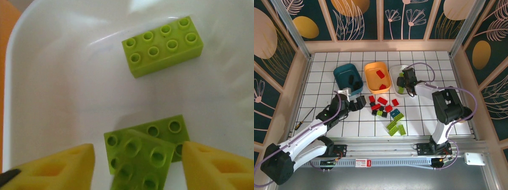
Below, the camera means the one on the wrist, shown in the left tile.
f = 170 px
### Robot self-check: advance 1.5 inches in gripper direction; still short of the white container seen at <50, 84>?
Yes.

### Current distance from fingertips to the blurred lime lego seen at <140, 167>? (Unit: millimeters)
20 millimeters.

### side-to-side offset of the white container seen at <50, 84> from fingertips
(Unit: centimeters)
7.6 centimeters left.

